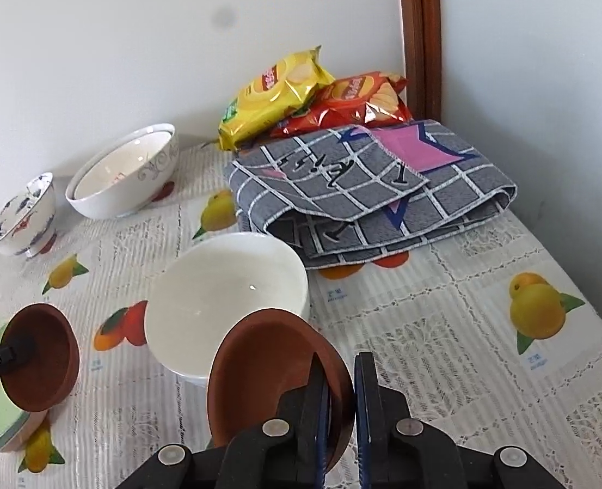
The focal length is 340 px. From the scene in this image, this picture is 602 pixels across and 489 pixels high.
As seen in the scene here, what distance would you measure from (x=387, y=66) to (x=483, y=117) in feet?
0.70

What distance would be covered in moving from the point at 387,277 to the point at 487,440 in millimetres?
156

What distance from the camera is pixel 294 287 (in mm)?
228

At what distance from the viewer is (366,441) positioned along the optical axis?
0.234 ft

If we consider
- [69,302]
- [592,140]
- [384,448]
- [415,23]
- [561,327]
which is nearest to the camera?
[384,448]

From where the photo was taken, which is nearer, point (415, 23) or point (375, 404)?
point (375, 404)

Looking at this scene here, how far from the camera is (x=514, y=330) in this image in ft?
0.70

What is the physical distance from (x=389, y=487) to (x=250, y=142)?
480 mm

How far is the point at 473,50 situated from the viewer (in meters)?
0.41

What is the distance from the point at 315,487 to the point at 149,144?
1.846ft

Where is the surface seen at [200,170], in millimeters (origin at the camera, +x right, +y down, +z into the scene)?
(-152, -112, 483)

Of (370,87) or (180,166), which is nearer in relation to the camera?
(370,87)

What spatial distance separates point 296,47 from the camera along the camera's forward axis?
1.685 feet

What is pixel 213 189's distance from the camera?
1.430 ft

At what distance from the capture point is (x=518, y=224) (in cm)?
29.0

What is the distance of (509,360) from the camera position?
200mm

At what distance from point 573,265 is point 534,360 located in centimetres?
26.0

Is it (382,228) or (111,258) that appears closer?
(382,228)

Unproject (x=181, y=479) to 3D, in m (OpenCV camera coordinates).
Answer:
(-0.028, 0.050, 0.057)

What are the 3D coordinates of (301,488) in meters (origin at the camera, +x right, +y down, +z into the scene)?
(-0.002, 0.053, 0.060)

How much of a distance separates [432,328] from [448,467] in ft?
0.63

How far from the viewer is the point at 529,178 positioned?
0.40 metres

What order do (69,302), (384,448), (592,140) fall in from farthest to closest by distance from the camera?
(69,302)
(592,140)
(384,448)
